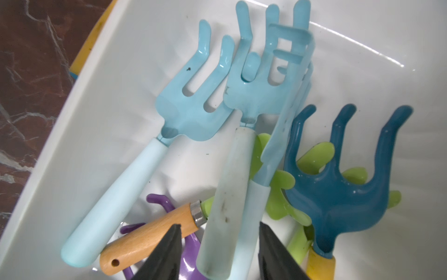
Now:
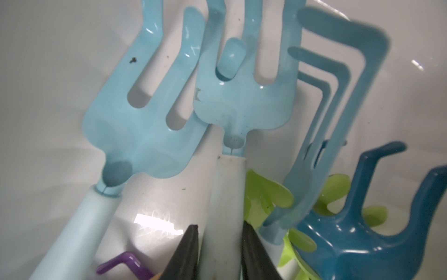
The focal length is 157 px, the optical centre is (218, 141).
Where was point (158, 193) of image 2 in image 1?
[189, 156]
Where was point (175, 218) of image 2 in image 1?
[200, 176]
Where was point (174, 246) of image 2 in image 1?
[197, 198]
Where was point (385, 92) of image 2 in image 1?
[373, 87]
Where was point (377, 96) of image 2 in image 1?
[365, 90]
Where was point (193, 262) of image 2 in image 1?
on the gripper
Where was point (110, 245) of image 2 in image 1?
[153, 191]
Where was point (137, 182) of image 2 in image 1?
[175, 146]
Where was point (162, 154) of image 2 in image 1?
[194, 125]
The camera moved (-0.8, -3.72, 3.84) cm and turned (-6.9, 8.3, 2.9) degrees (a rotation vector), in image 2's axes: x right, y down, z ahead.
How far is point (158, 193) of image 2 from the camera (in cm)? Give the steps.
Match in image 1: (189, 156)
Lens distortion: small
With the camera's turn undone = (189, 156) rotated by (6.9, -8.3, -2.9) degrees = (165, 139)
Shift in y = 139 - 193 = -54 px
Pixels from centre = 139 - 141 = -2 px
Depth = (focal length × move down - pixels from centre × move ahead) / shift = (157 × (-3.72) - (-2) × 3.84) / (-54) = (-584.04 - (-7.68)) / (-54) = -576.36 / (-54) = 10.7 cm
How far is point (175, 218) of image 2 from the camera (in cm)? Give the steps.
Match in image 1: (200, 176)
Lens distortion: small, but non-square pixels can throw off triangulation
Depth ≈ 11.4 cm
